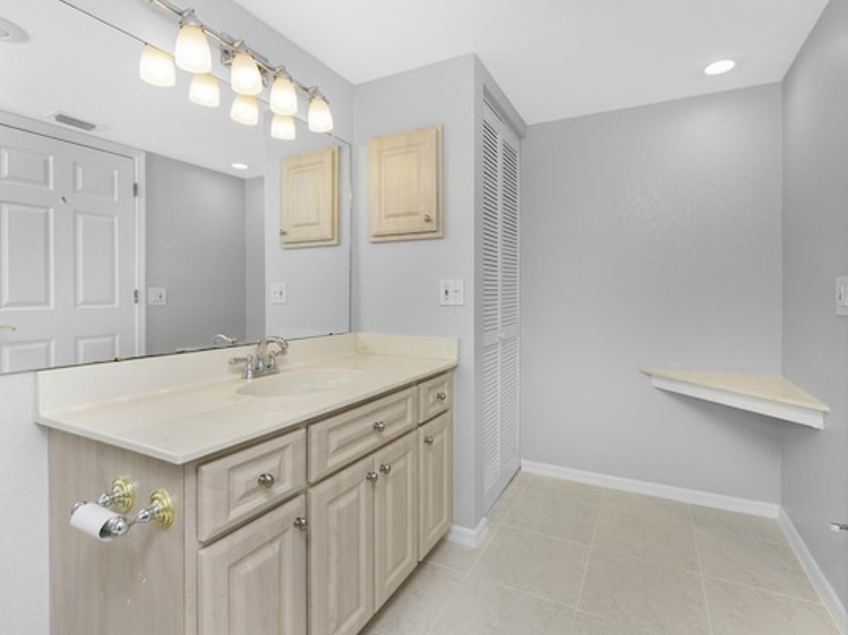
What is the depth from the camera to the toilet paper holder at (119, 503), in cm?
80.7
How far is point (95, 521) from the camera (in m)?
0.753
